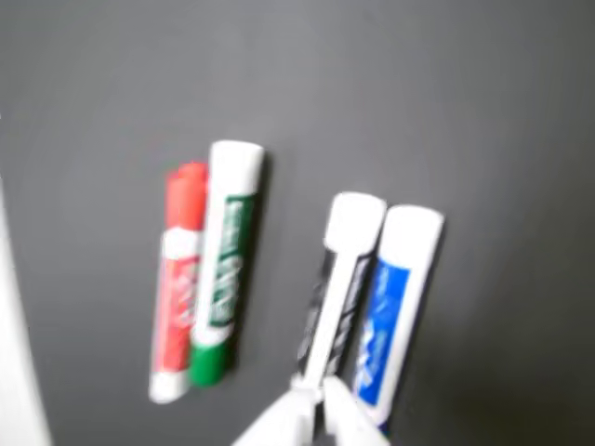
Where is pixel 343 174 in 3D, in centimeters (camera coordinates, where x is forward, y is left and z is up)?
(13.1, -1.9, 2.2)

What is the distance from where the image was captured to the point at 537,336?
0.12 meters

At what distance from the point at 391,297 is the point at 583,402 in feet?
0.30

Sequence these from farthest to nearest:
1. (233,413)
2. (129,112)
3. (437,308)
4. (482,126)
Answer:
1. (233,413)
2. (129,112)
3. (437,308)
4. (482,126)

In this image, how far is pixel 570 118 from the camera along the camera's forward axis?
103 mm

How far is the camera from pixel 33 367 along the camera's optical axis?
0.804 ft

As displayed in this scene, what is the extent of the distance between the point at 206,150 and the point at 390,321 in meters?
0.11

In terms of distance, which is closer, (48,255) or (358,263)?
(358,263)

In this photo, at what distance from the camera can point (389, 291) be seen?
121mm

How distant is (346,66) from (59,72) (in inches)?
5.80

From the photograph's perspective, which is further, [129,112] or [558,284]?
[129,112]

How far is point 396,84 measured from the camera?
0.12 meters

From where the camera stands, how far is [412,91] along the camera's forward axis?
0.12 m

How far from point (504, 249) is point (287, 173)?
89 millimetres

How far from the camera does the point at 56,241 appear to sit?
197mm

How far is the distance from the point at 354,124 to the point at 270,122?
3.5 centimetres

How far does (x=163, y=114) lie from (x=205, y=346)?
11.3 centimetres

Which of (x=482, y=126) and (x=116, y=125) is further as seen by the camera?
(x=116, y=125)

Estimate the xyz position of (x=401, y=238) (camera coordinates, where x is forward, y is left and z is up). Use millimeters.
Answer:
(114, -37, -4)

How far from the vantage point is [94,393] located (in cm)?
22.8

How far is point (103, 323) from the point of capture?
0.672ft

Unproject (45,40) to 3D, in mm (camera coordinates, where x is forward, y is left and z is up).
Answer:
(162, 128, 96)

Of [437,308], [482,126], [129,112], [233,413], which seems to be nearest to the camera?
[482,126]
